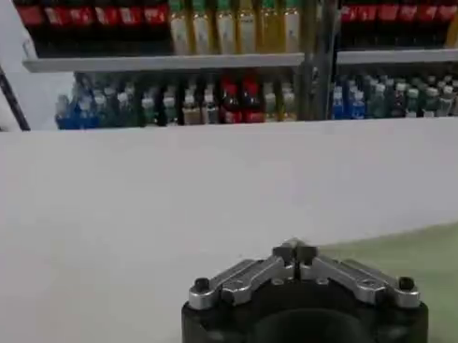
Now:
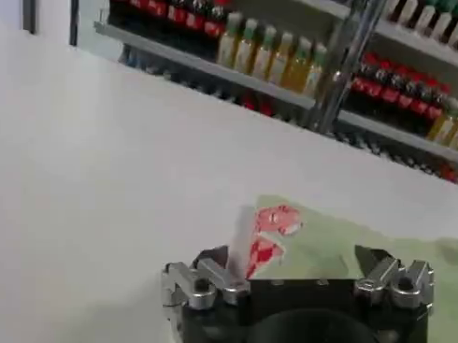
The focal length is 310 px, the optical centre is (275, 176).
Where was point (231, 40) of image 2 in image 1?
[182, 20]
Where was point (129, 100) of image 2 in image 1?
[53, 207]
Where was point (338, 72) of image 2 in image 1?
[320, 5]
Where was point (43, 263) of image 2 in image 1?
out of view
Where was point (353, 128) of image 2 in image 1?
[357, 66]
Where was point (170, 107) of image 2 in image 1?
[120, 185]
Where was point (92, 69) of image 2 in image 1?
out of view
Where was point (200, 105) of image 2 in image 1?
[164, 155]
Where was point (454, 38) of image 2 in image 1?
out of view
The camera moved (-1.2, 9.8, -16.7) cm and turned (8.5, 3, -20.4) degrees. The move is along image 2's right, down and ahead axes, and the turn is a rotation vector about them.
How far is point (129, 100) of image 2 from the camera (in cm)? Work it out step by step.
In image 1: (53, 207)
Lens distortion: small
Corrected for the turn = (53, 207) rotated by (-8.5, -3, 20.4) degrees = (21, 168)
Parallax in x = 21 - 129 = -108 px
Pixels from centre = 21 - 275 = -254 px
Depth = (focal length × move right - pixels from centre × move ahead) / parallax = (310 × (-1.2) - (-254) × (-16.7)) / (-108) = (-372 - 4241.8) / (-108) = -4613.8 / (-108) = 42.7 cm
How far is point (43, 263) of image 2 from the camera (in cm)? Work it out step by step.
In image 1: out of view, so can't triangulate
Depth by eye ≈ 17.6 cm
